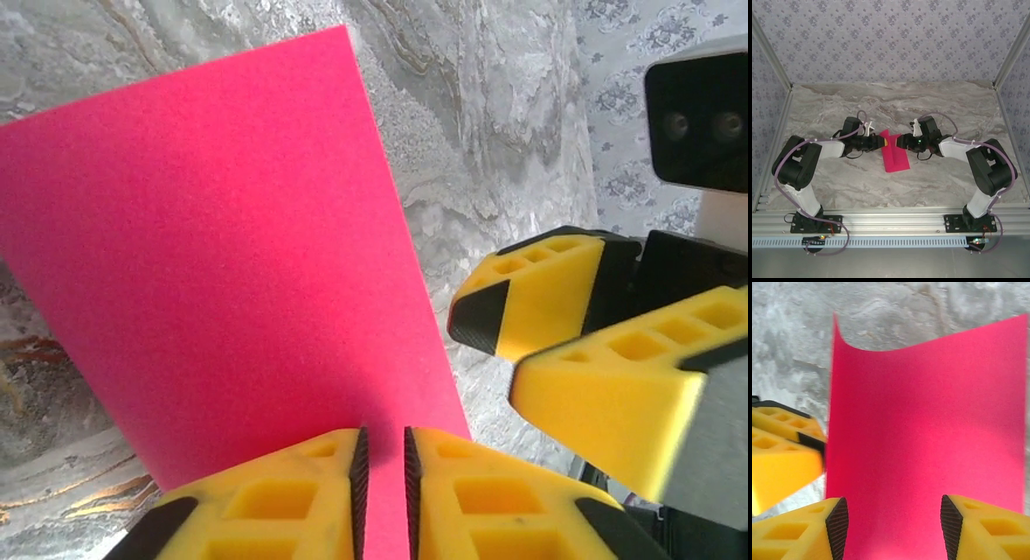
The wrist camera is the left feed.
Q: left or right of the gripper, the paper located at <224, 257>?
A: left
